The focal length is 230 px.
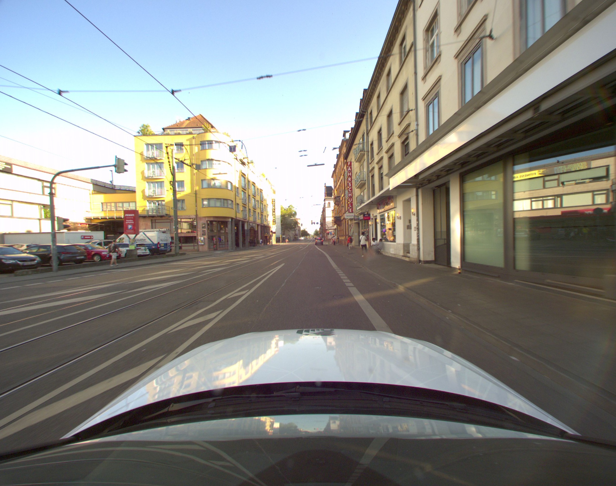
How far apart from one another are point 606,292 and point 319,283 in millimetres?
6372

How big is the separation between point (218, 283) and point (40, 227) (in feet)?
119

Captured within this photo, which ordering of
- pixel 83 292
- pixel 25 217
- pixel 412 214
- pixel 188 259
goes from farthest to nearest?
pixel 25 217, pixel 188 259, pixel 412 214, pixel 83 292

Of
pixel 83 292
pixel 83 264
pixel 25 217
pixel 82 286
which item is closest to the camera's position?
pixel 83 292

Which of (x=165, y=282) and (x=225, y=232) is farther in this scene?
(x=225, y=232)

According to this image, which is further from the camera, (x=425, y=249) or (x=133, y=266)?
(x=133, y=266)

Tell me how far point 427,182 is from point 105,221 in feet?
154

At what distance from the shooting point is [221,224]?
3878 cm

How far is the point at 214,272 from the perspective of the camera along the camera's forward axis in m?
11.0

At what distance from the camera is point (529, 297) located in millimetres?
4816

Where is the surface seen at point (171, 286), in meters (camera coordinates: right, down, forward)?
(-4.89, 1.53, 8.00)

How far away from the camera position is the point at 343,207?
42.2 metres

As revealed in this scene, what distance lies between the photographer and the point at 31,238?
81.7ft

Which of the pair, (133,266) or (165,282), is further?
(133,266)

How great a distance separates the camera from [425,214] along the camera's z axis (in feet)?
36.2

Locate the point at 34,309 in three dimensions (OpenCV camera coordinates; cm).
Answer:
(-691, 165, 572)

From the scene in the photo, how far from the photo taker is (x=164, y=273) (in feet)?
37.2

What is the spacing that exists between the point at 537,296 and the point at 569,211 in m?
1.98

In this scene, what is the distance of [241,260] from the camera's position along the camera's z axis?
59.1 feet

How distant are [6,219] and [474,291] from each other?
139 ft

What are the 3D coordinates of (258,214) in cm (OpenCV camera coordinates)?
(-1243, -625, 5305)

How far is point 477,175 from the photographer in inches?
352

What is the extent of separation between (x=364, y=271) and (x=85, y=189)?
143 feet
